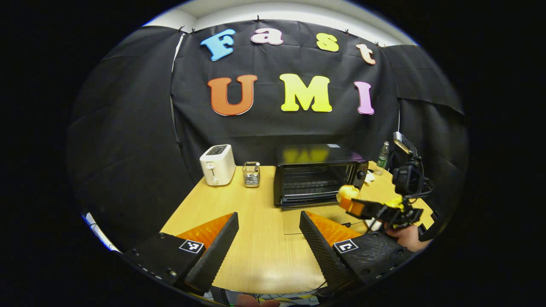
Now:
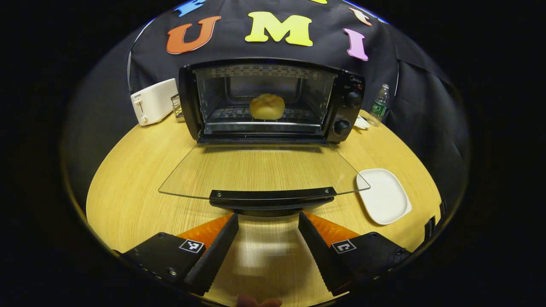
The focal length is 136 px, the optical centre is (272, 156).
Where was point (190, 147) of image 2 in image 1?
[269, 207]
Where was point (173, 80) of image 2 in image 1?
[229, 146]
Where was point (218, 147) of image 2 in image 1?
[289, 207]
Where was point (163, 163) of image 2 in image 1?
[255, 217]
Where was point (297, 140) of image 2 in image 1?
[332, 200]
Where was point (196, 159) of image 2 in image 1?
[277, 216]
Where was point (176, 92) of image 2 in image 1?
[231, 156]
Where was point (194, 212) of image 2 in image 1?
[291, 240]
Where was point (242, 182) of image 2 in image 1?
hidden
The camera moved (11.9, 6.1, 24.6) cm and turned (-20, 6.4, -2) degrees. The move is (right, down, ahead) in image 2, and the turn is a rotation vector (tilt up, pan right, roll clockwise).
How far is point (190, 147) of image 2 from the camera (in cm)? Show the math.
In image 1: (269, 207)
Lens distortion: too large to triangulate
Depth ≈ 27.0 cm
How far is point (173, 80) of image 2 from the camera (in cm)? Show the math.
In image 1: (229, 146)
Lens distortion: too large to triangulate
Depth ≈ 37.3 cm
